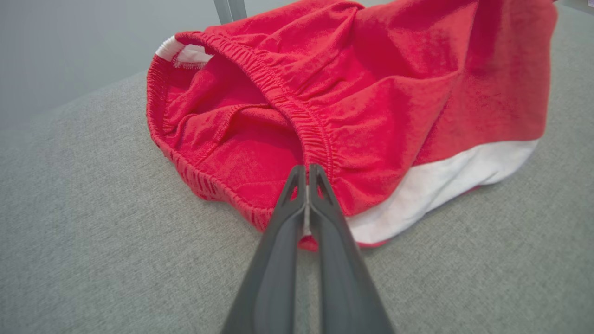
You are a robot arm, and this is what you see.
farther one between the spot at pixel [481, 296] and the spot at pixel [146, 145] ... the spot at pixel [146, 145]
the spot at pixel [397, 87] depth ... 135 mm
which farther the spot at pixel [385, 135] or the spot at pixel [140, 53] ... the spot at pixel [140, 53]
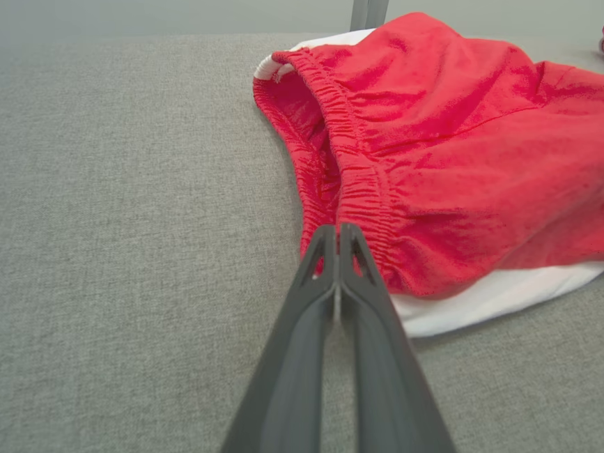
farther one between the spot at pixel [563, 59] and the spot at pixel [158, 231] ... the spot at pixel [563, 59]
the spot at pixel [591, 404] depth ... 142 mm
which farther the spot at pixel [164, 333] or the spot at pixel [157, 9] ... the spot at pixel [157, 9]
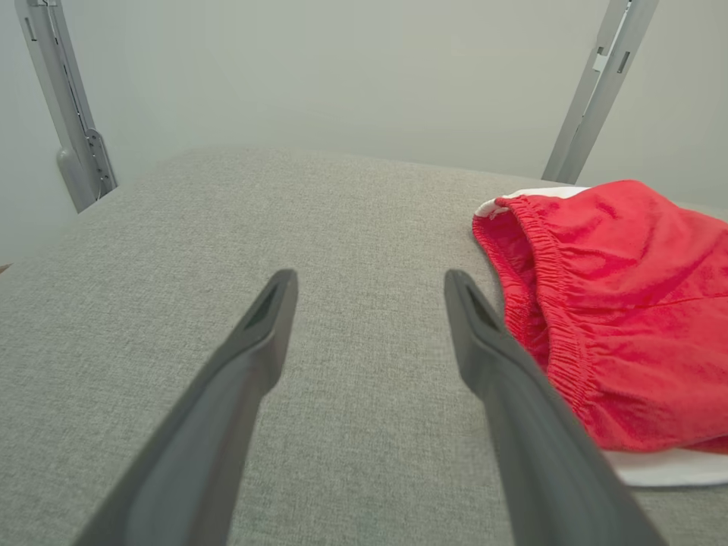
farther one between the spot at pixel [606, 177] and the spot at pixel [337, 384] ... the spot at pixel [606, 177]
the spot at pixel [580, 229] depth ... 280 mm
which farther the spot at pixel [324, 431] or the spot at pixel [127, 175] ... the spot at pixel [127, 175]
